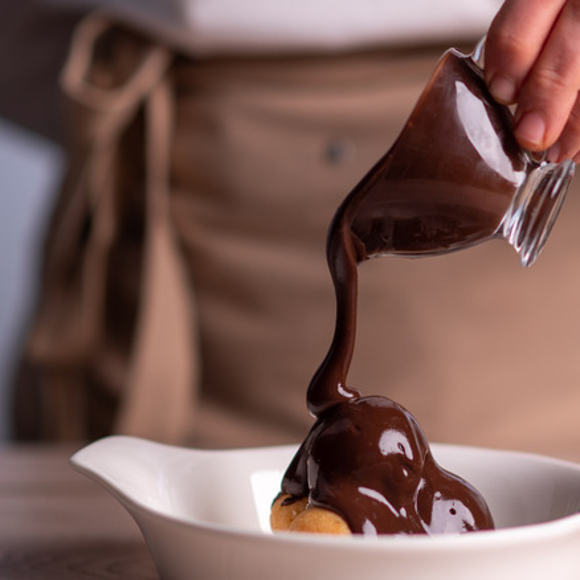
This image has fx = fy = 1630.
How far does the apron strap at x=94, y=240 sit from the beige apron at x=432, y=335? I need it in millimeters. around 183mm
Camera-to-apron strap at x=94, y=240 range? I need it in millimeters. around 849mm
